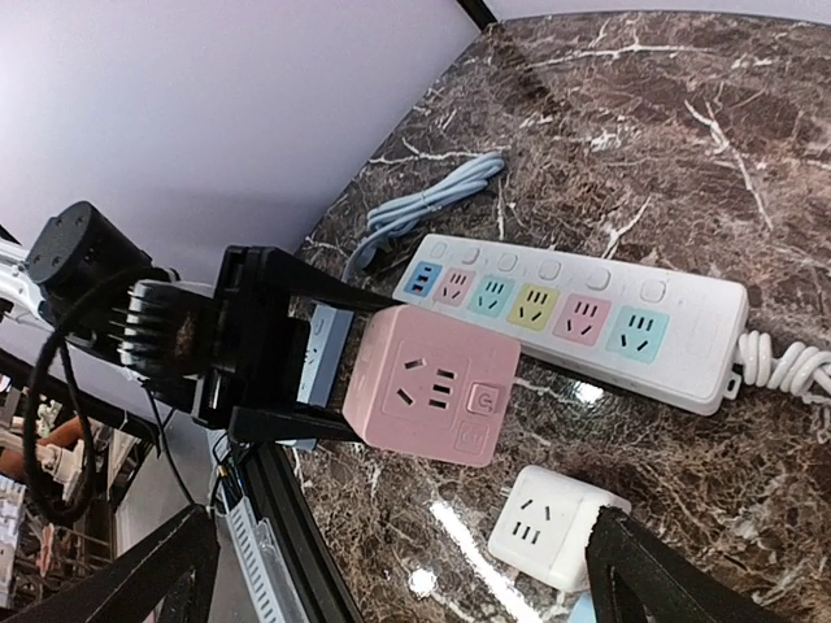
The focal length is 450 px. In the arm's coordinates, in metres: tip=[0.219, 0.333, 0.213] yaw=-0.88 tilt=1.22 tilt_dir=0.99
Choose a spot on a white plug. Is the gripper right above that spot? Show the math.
White plug: at (547, 522)
Spot straight below the gripper: (611, 563)
Error right in the picture ≈ -0.018 m
Error up in the picture ≈ 0.025 m
Picture right, in the arm's axes = (cos(yaw), sin(yaw)) = (cos(-0.88), sin(-0.88)) = (0.637, -0.771)
Picture up, in the arm's axes = (-sin(yaw), cos(yaw)) = (0.771, 0.637)
Move = error right × picture right + error up × picture up = -0.018 × (0.637, -0.771) + 0.025 × (0.771, 0.637) = (0.008, 0.030) m
Target = tip + move = (0.219, 0.333) + (0.008, 0.030) = (0.227, 0.363) m
Distance to move = √(0.008² + 0.030²) = 0.031 m
Lined up (within 0.02 m)? 0.031 ≥ 0.02, so no
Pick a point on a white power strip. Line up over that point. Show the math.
White power strip: at (651, 331)
Spot straight below the gripper: (611, 563)
Error right in the picture ≈ 0.061 m
Error up in the picture ≈ 0.124 m
Picture right, in the arm's axes = (cos(yaw), sin(yaw)) = (cos(-0.88), sin(-0.88)) = (0.637, -0.771)
Picture up, in the arm's axes = (-sin(yaw), cos(yaw)) = (0.771, 0.637)
Move = error right × picture right + error up × picture up = 0.061 × (0.637, -0.771) + 0.124 × (0.771, 0.637) = (0.134, 0.032) m
Target = tip + move = (0.219, 0.333) + (0.134, 0.032) = (0.353, 0.365) m
Distance to move = √(0.134² + 0.032²) = 0.138 m
Lined up to begin with (within 0.02 m)? 0.138 ≥ 0.02, so no
